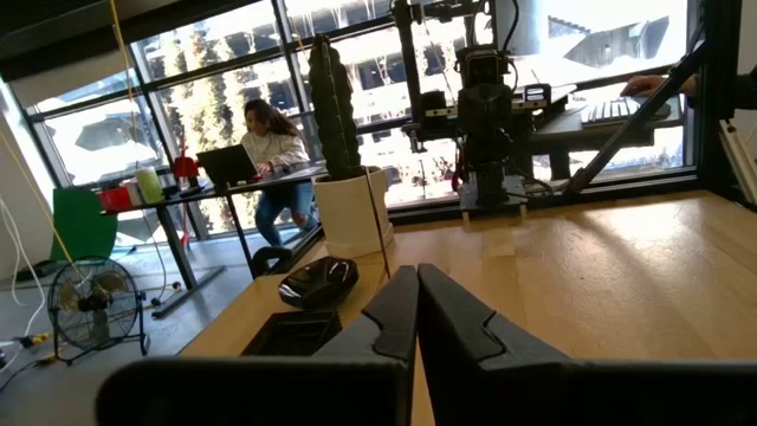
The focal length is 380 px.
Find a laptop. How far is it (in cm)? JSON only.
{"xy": [225, 166], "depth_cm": 210.9}
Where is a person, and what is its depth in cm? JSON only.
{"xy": [275, 149], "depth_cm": 255.2}
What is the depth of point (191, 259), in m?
3.274
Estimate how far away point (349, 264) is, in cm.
45.5
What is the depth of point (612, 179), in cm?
72.8
